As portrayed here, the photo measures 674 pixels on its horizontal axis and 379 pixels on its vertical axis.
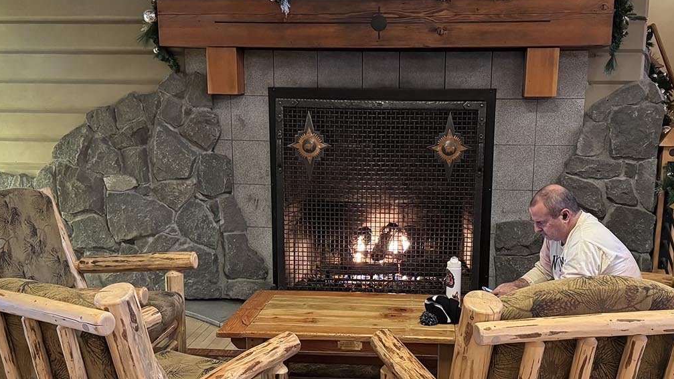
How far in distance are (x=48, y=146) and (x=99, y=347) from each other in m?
3.12

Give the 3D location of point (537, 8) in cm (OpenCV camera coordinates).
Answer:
(104, -94, 347)

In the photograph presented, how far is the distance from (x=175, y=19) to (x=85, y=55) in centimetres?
76

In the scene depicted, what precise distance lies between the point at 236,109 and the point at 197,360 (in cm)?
202

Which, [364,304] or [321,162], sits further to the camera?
[321,162]

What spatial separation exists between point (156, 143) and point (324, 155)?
994 millimetres

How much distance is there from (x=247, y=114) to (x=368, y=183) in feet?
2.67

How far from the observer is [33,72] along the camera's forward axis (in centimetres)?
427

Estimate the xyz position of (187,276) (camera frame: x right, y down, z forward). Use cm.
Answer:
(-92, 54, 415)

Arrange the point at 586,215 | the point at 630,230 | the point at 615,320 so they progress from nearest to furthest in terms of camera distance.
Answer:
the point at 615,320, the point at 586,215, the point at 630,230

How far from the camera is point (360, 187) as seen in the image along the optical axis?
155 inches

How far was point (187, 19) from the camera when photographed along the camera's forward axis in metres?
3.79

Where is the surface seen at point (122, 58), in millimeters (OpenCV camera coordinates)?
(-1280, -778, 4156)

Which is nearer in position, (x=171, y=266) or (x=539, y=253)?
(x=171, y=266)

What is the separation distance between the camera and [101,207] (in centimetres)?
420

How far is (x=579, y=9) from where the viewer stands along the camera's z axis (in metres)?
3.44

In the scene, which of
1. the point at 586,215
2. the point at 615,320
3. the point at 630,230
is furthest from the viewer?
the point at 630,230

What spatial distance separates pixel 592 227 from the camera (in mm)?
2531

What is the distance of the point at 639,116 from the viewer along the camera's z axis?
3.61m

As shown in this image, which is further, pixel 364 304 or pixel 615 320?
pixel 364 304

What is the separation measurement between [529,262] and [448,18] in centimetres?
145

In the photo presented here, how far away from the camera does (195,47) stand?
391 centimetres

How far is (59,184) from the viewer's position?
4.22 m
